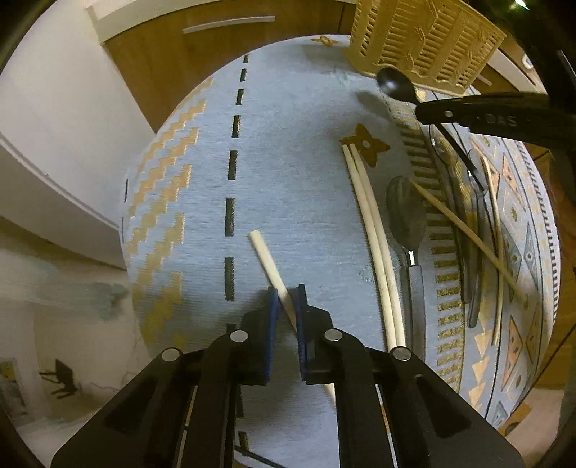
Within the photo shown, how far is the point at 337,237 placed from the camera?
0.450ft

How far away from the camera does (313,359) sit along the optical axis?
0.07 m

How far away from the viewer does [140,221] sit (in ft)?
0.45

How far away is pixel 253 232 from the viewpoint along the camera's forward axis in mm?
136

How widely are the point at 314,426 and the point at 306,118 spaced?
0.23 meters

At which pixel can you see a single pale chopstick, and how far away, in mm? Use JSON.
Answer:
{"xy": [268, 257], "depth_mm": 132}

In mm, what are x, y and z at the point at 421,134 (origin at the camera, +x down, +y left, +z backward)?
(-99, -125, -165)

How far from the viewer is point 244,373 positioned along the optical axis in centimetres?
6.4

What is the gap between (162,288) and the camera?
0.12m

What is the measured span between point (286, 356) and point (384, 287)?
0.07 m

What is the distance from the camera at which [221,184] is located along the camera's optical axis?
0.473ft

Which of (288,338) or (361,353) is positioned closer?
(361,353)

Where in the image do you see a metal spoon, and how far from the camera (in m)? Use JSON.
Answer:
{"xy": [407, 216], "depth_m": 0.129}

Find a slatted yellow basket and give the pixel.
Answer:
(425, 40)

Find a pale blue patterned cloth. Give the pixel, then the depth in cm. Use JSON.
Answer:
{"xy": [306, 173], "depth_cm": 14.8}

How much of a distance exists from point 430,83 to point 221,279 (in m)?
0.31

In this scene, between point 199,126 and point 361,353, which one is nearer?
point 361,353

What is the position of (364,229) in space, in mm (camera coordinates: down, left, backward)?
(-6, -49, -139)

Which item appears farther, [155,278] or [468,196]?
[468,196]

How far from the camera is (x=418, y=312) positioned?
0.12m

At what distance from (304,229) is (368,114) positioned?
126mm
